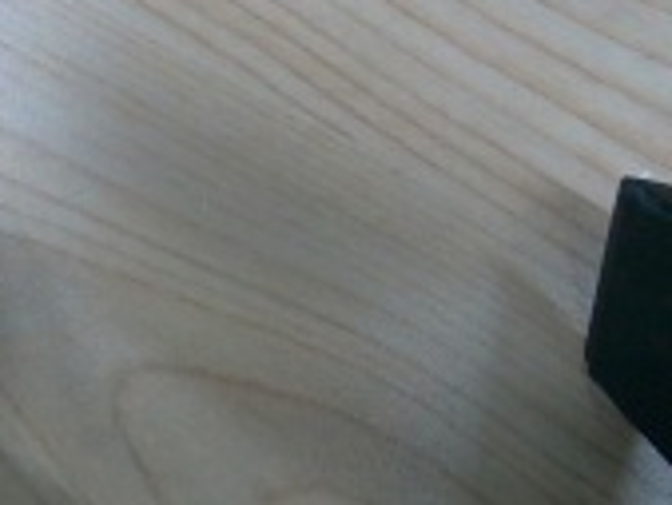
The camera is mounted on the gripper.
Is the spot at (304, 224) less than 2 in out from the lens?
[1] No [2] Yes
[1]

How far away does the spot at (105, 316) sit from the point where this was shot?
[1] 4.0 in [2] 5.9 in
[1]

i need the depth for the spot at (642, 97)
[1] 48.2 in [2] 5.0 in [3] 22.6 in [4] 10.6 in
[2]

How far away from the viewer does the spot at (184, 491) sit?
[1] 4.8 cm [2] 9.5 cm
[2]

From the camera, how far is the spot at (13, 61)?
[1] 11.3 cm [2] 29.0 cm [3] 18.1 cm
[1]

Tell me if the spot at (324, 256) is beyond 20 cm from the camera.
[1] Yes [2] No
[2]

